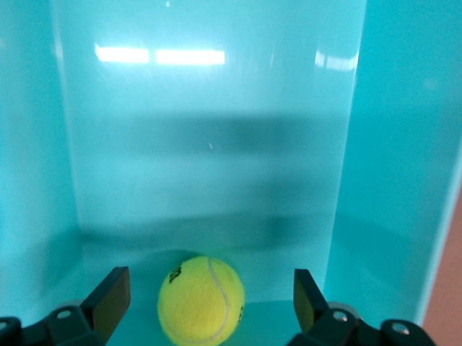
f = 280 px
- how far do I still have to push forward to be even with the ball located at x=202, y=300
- 2.7 cm
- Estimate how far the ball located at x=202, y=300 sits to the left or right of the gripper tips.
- 1.0 cm left
